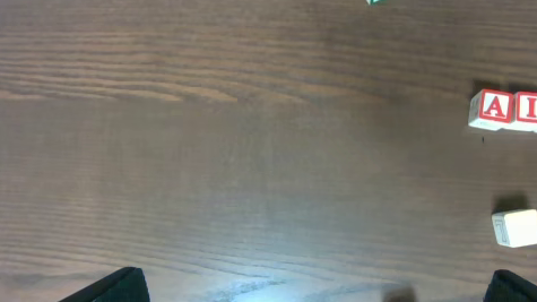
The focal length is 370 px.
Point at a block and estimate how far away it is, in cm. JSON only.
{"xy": [517, 224], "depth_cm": 32.8}
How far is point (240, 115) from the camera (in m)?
0.39
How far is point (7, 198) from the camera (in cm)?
39.3
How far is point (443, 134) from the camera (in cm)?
37.5
